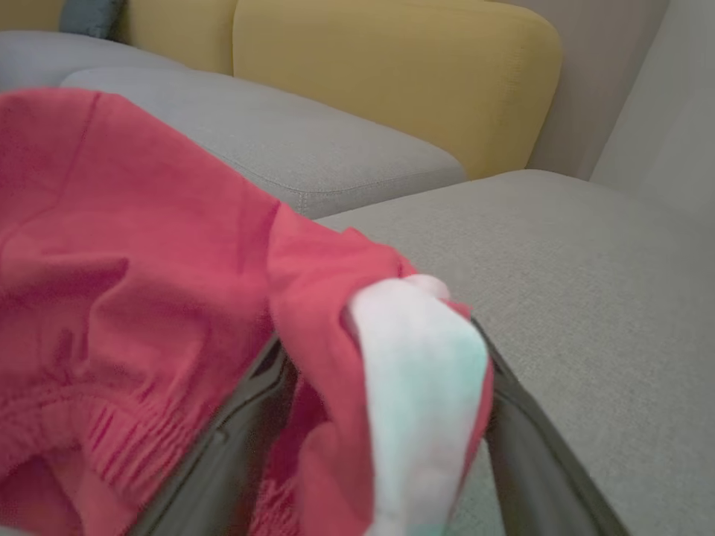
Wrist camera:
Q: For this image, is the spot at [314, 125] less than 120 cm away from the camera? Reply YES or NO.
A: YES
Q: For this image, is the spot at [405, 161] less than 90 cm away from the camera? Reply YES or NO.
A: YES
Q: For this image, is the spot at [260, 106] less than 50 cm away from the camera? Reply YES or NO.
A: NO
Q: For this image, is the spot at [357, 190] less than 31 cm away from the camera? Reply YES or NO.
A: NO
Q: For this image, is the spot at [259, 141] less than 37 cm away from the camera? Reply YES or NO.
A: NO
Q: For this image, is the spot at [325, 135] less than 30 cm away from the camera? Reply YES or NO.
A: NO
